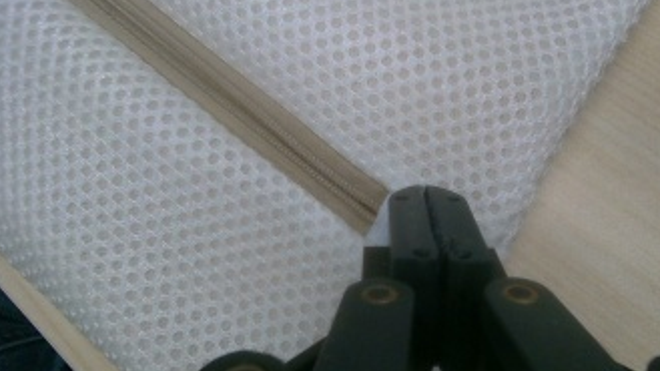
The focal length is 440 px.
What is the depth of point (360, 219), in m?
0.096
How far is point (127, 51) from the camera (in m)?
0.110
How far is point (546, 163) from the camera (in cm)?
10.0
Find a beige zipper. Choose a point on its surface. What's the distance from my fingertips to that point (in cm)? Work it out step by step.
Where the fingertips would meet: at (418, 221), depth ≈ 11.2 cm
Beige zipper: at (261, 123), depth ≈ 10.3 cm
Ahead = object depth - fingertip depth = 10.3 - 11.2 = -0.9 cm
Right of the fingertips ≈ -3.8 cm
Down from the fingertips ≈ -2.4 cm
Distance = √(ahead² + right² + down²) = √((-0.9)² + (-3.8)² + (-2.4)²) = 4.6 cm
